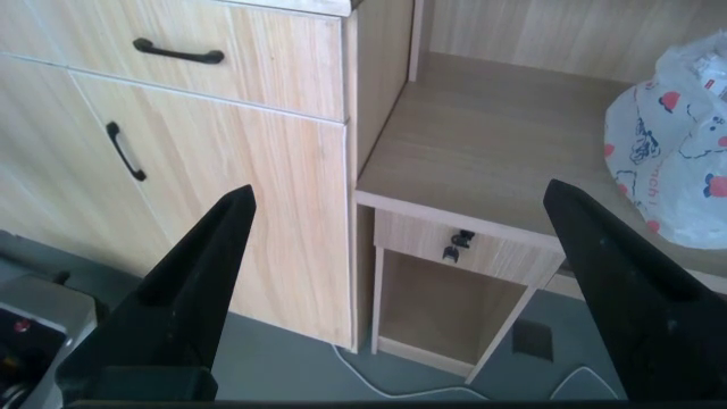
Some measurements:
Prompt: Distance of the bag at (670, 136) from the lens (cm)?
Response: 45.5

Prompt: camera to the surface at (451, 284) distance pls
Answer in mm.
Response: 1045

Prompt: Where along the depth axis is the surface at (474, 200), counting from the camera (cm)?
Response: 53.0

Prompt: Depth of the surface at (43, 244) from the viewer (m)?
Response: 1.292

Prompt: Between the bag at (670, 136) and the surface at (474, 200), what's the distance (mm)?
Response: 245

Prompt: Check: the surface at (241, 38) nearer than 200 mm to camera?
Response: no

